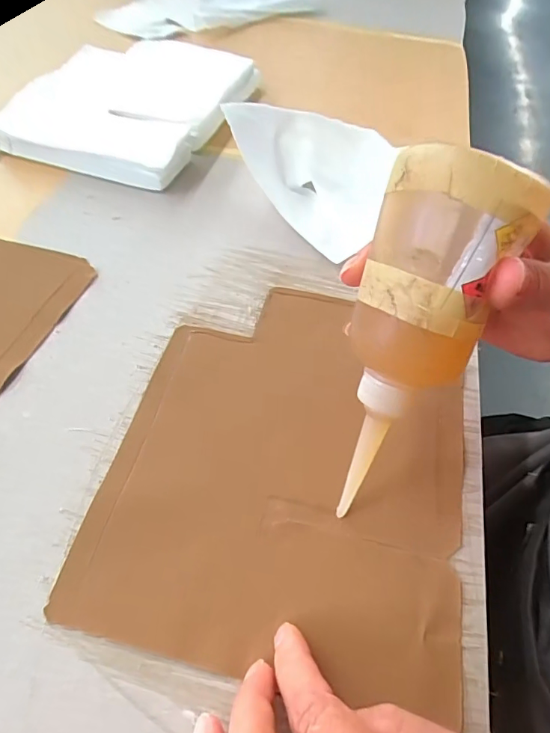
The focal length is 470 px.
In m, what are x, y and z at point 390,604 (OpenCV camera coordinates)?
(0.057, 0.116, 0.227)

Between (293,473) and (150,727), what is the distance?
0.435 feet

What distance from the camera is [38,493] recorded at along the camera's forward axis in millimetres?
256

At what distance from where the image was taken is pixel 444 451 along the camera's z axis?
0.28 m

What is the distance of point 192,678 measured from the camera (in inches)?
8.22

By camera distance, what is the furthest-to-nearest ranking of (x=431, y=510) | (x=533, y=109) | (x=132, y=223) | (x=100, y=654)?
(x=533, y=109) > (x=132, y=223) > (x=431, y=510) > (x=100, y=654)

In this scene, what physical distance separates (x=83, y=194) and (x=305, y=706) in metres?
0.41

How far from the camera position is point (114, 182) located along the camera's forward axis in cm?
41.9

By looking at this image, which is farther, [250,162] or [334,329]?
[250,162]

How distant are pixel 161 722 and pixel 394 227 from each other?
0.761ft

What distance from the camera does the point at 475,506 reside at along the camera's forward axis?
10.26 inches

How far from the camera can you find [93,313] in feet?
1.09

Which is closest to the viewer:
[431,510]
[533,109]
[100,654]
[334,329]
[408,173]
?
[408,173]

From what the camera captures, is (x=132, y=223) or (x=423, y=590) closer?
(x=423, y=590)

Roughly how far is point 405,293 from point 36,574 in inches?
8.63

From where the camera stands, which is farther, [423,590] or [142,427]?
[142,427]

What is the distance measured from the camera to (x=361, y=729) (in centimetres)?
16.2

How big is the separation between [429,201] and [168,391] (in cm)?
18.9

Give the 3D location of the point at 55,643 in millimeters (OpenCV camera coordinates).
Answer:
(-101, 127, 214)

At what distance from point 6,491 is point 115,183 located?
11.09 inches

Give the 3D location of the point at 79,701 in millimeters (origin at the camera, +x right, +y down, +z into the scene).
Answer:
(-85, 145, 201)

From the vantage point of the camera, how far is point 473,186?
17.3 centimetres

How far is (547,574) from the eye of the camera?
11.10 inches
